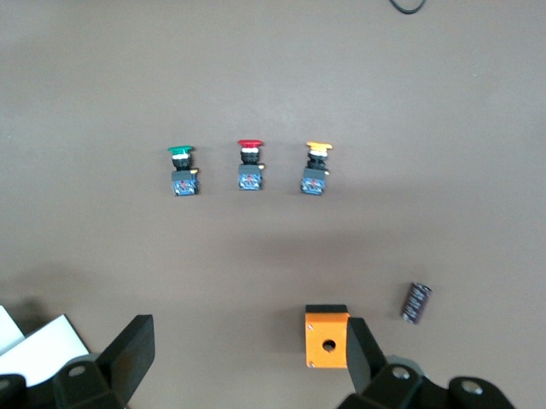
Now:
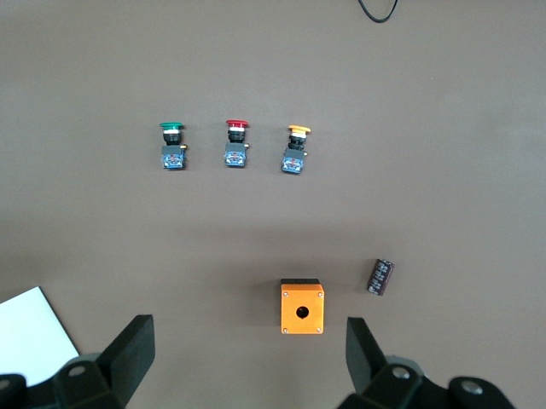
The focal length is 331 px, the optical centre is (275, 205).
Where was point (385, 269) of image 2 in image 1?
[420, 296]
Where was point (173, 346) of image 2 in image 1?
[198, 372]
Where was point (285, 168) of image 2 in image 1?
[305, 189]
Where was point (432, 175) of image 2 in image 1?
[476, 188]
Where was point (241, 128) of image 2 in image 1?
[255, 148]
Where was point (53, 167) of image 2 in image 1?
[67, 197]
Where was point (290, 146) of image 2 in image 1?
[309, 166]
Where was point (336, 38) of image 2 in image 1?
[358, 38]
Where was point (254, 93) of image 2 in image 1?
[267, 107]
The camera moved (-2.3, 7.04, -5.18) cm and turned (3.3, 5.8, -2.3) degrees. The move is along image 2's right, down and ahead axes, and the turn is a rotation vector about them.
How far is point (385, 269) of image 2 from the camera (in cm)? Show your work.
Match in image 1: (420, 296)
Lens distortion: small
With the camera's turn undone = (420, 296) rotated by (-3.3, -5.8, 2.3) degrees = (380, 318)
Shift in y = 318 - 269 = 49 px
Pixels from centre = 318 - 205 = 113 px
Depth = (focal length * move down - pixels from centre * move ahead) / shift = (331 * 7.04 - 113 * (-5.18)) / 49 = (2330.24 - (-585.34)) / 49 = 2915.58 / 49 = 59.5 cm
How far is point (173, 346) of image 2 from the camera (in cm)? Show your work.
Match in image 1: (198, 372)
Lens distortion: small
With the camera's turn undone = (198, 372) rotated by (-3.3, -5.8, 2.3) degrees = (151, 398)
Shift in y = 398 - 346 = 52 px
Pixels from centre = 398 - 205 = 193 px
Depth = (focal length * move down - pixels from centre * move ahead) / shift = (331 * 7.04 - 193 * (-5.18)) / 52 = (2330.24 - (-999.74)) / 52 = 3329.98 / 52 = 64.0 cm
